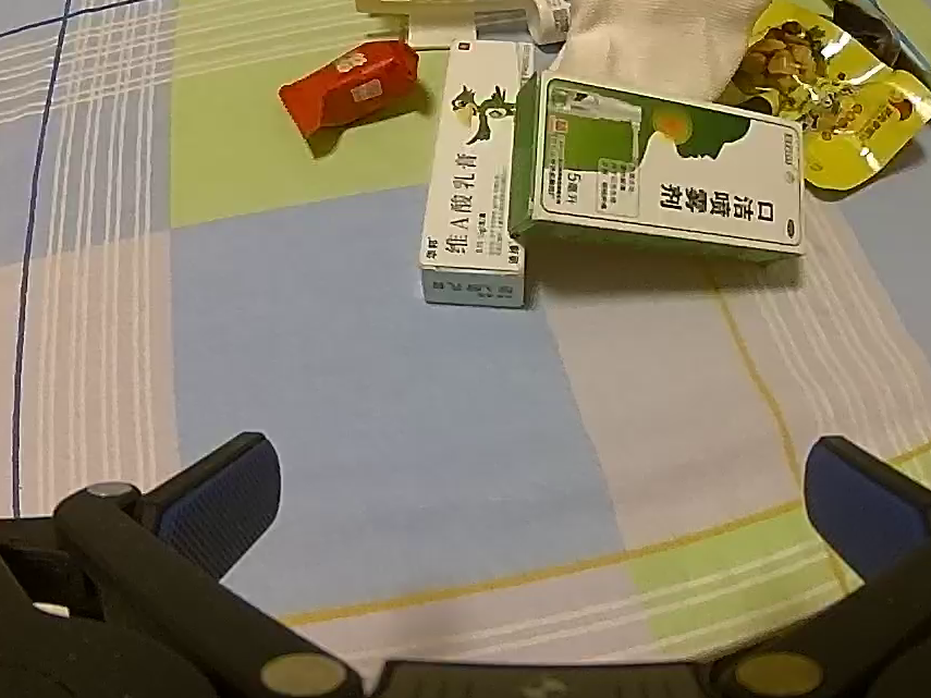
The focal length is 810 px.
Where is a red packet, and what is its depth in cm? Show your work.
Pixel: (374, 74)
Edges: (293, 118), (416, 52)
Apparent span = √((416 - 293)² + (118 - 52)²) = 140 px
Physical span ≈ 6.3 cm
Distance from the camera = focal length × physical span / apparent span = 810 × 6.3 / 140 = 36.5 cm
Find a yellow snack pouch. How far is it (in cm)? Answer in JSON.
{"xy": [803, 69], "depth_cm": 37.1}
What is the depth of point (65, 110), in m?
0.358
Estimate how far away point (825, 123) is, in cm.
36.7
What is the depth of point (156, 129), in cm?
35.5
